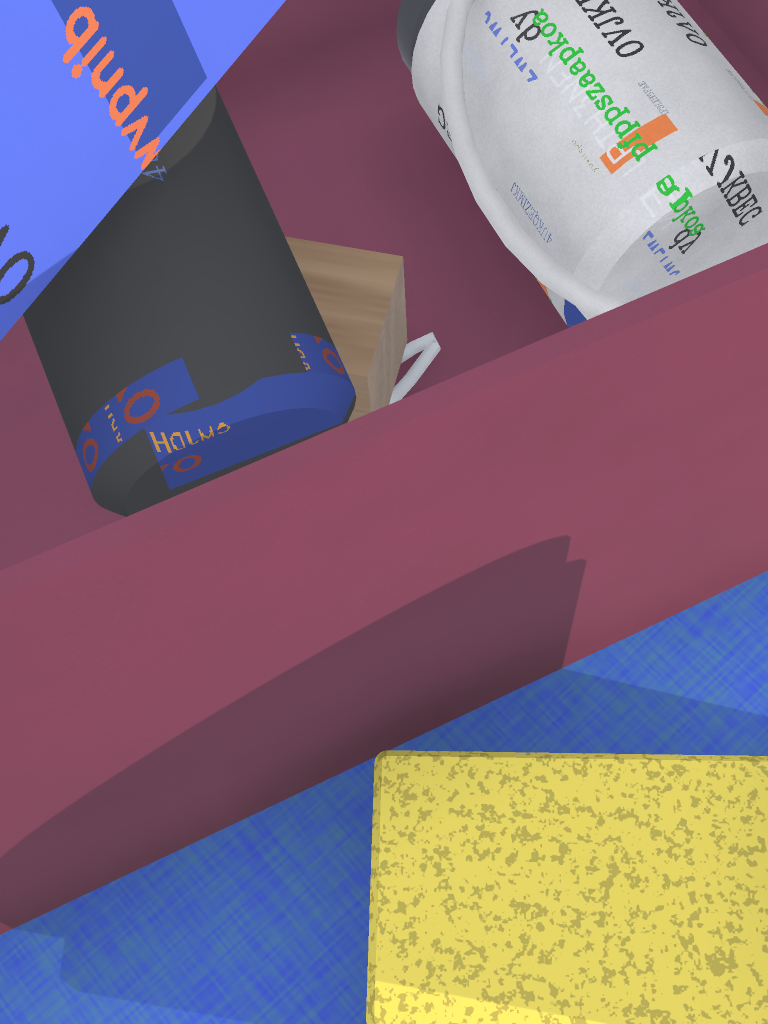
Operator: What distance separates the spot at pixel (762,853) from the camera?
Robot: 0.308 m
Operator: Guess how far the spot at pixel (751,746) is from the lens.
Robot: 0.355 m
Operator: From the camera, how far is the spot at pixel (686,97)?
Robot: 0.347 m
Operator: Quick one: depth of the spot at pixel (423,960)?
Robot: 0.300 m
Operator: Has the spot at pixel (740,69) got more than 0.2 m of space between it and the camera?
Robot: yes
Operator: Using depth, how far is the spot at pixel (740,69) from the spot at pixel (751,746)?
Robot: 0.253 m
